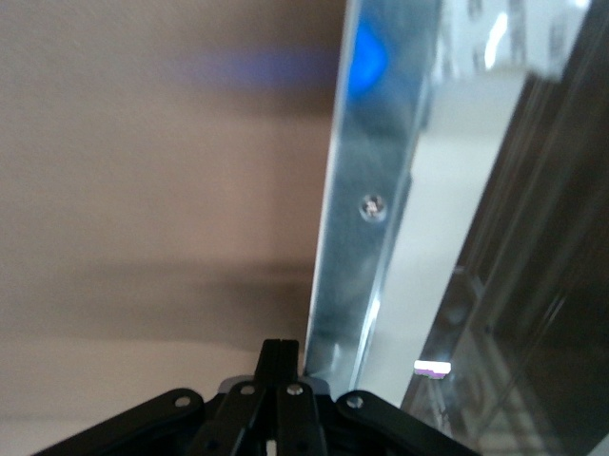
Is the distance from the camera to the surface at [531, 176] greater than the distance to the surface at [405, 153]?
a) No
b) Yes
b
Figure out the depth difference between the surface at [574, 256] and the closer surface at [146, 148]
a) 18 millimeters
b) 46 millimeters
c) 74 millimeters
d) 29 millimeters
d
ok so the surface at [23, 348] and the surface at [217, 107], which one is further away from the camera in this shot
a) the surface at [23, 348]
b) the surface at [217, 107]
a
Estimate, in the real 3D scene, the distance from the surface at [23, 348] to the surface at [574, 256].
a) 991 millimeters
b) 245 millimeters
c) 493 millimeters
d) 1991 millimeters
b
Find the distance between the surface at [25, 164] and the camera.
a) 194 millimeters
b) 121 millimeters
b
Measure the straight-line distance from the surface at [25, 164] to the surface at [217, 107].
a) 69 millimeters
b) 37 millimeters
a
